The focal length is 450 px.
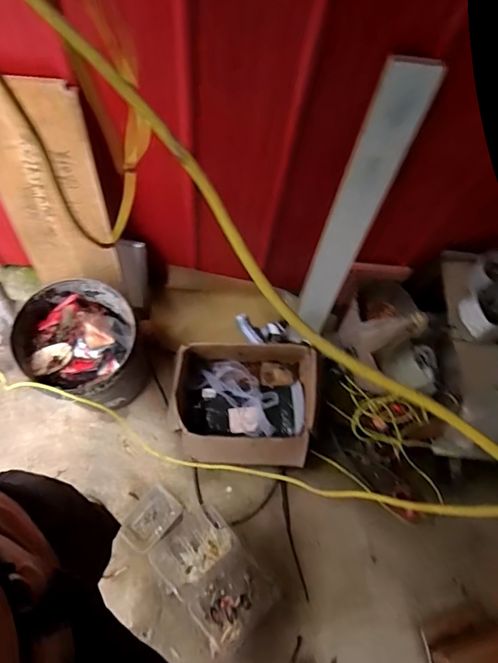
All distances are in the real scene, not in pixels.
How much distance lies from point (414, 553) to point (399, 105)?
3.877 feet

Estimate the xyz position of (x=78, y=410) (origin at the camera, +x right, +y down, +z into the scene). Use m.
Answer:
(-0.522, 0.241, 1.376)

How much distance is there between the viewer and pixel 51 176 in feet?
3.31

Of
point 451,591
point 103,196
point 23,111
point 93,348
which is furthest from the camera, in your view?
point 451,591

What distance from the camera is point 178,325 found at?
1.50m

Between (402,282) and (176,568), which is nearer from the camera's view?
(176,568)

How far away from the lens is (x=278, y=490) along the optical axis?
1.34 m

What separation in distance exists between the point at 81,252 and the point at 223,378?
22.04 inches

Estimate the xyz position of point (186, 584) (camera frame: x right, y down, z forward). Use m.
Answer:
(-0.170, 0.689, 1.220)

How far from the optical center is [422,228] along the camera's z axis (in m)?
1.29

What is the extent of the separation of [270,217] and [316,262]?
199mm

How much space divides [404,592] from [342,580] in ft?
0.57

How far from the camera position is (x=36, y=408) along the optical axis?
4.448ft

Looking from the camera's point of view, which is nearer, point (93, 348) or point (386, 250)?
point (93, 348)

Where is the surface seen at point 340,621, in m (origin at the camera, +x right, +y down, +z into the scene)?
(0.255, 0.807, 1.246)

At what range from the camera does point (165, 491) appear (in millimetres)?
1313

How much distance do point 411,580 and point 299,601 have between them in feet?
1.17

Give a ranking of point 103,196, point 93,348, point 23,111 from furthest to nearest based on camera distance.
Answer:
1. point 93,348
2. point 103,196
3. point 23,111

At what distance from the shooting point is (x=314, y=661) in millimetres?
1163

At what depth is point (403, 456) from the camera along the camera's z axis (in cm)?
144.3

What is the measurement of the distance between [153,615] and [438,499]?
0.90m

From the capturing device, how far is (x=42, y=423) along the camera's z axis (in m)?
1.36

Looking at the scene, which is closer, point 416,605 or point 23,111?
point 23,111
